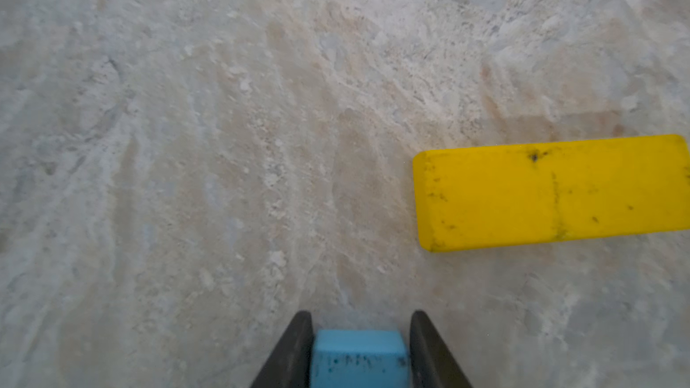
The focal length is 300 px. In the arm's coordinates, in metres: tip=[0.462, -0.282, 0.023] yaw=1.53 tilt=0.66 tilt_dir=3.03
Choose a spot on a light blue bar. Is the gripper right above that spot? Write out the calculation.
Light blue bar: at (359, 370)
Where the gripper would land: (362, 322)
Error right in the image: about -0.002 m
Error up in the image: about -0.007 m
Image right, in the arm's axes = (cos(yaw), sin(yaw)) = (cos(1.53), sin(1.53)) = (0.041, 0.999)
Image up, in the arm's axes = (-sin(yaw), cos(yaw)) = (-0.999, 0.041)
Move = error right * image right + error up * image up = -0.002 * (0.041, 0.999) + (-0.007) * (-0.999, 0.041) = (0.007, -0.002) m
New position = tip + move = (0.462, -0.282) + (0.007, -0.002) = (0.469, -0.284) m
Distance to move = sqrt(0.007^2 + (-0.002)^2) = 0.007 m
Lined up (within 0.02 m)? 0.007 < 0.02, so yes
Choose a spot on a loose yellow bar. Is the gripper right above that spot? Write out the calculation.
Loose yellow bar: at (557, 191)
Where the gripper would land: (362, 322)
Error right in the image: about 0.062 m
Error up in the image: about 0.038 m
Image right, in the arm's axes = (cos(yaw), sin(yaw)) = (cos(1.53), sin(1.53)) = (0.041, 0.999)
Image up, in the arm's axes = (-sin(yaw), cos(yaw)) = (-0.999, 0.041)
Move = error right * image right + error up * image up = 0.062 * (0.041, 0.999) + 0.038 * (-0.999, 0.041) = (-0.035, 0.063) m
New position = tip + move = (0.462, -0.282) + (-0.035, 0.063) = (0.427, -0.219) m
Distance to move = sqrt((-0.035)^2 + 0.063^2) = 0.072 m
Lined up (within 0.02 m)? 0.072 >= 0.02, so no
